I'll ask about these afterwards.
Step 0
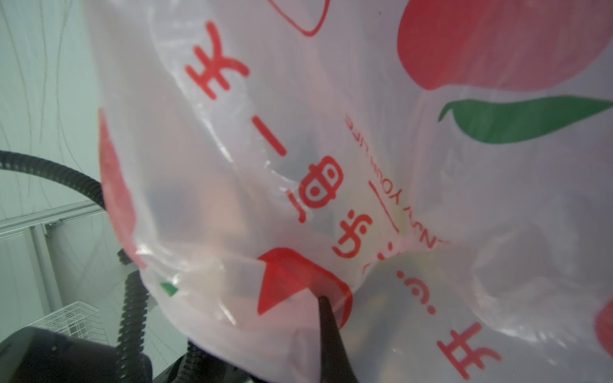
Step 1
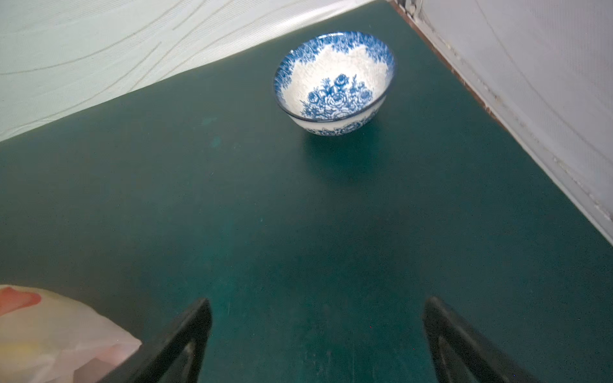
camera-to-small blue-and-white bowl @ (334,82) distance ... 0.25 metres
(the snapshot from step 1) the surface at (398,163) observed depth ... 0.22 metres
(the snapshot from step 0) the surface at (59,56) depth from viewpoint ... 0.37 metres
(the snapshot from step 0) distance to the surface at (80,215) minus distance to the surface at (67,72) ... 0.22 metres
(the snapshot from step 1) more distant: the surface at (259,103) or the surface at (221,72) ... the surface at (221,72)
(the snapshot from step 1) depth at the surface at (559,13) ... 0.17 metres
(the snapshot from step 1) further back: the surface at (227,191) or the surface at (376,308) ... the surface at (227,191)
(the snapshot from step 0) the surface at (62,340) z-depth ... 0.11 metres
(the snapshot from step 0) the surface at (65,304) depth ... 0.54 metres
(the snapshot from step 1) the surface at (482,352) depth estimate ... 0.06 metres
